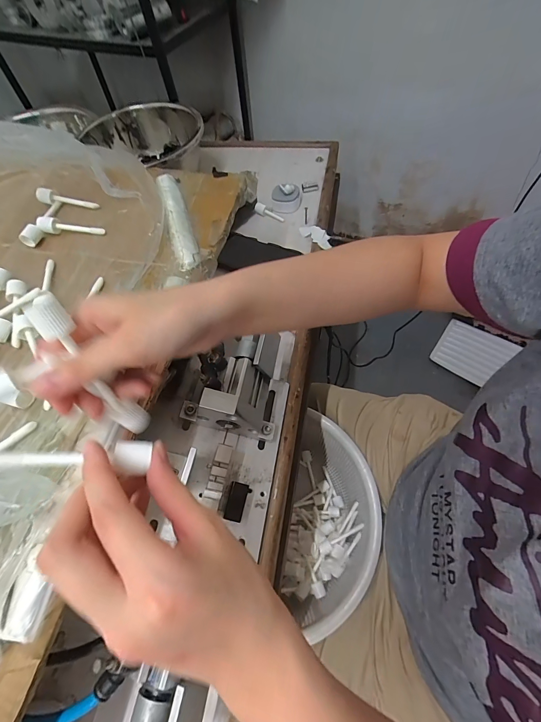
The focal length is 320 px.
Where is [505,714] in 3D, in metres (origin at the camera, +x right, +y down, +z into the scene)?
(0.134, 0.202, 0.183)

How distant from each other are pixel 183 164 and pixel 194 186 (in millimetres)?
256

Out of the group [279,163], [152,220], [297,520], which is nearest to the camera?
[152,220]

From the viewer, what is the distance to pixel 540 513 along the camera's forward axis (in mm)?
191

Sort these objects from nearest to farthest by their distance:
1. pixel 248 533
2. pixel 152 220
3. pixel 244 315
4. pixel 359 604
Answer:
pixel 244 315 → pixel 248 533 → pixel 152 220 → pixel 359 604

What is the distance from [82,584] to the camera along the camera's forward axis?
0.131 meters

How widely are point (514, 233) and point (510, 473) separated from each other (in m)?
0.166

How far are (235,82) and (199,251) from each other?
1283 millimetres

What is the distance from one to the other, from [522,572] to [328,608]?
1.281 feet

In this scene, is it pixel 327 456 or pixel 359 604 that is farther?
pixel 327 456

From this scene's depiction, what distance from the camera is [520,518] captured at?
0.660 feet

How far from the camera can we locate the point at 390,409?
1.841 feet

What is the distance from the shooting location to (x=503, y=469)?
22.4 centimetres

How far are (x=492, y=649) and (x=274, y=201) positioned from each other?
2.198ft

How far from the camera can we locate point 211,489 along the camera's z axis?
1.039ft

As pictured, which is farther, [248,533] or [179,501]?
[248,533]

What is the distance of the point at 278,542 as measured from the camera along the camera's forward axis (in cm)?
34.2

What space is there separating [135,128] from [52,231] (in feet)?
1.323

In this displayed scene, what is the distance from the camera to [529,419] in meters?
0.219

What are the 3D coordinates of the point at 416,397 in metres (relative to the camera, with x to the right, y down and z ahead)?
(0.263, 0.066, 0.576)

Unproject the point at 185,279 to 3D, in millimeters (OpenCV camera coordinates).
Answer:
(-90, -86, 338)

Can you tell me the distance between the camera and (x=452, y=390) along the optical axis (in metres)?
1.224

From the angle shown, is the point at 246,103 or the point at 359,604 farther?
the point at 246,103
